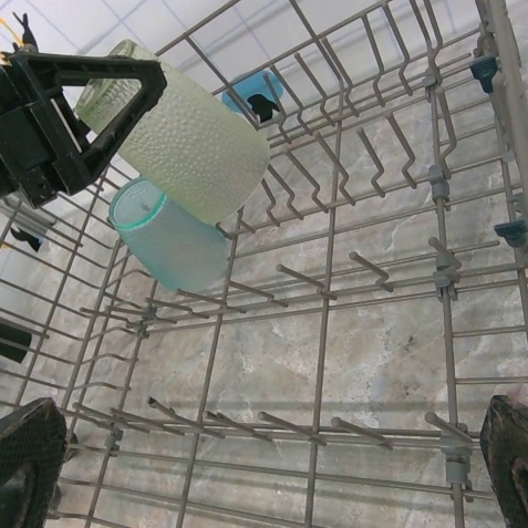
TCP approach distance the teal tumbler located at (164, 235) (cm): 25.5
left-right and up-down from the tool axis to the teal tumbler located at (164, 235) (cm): left by 8.5 and down by 6.1
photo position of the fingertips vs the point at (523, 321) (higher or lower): lower
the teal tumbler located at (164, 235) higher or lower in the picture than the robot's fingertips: higher
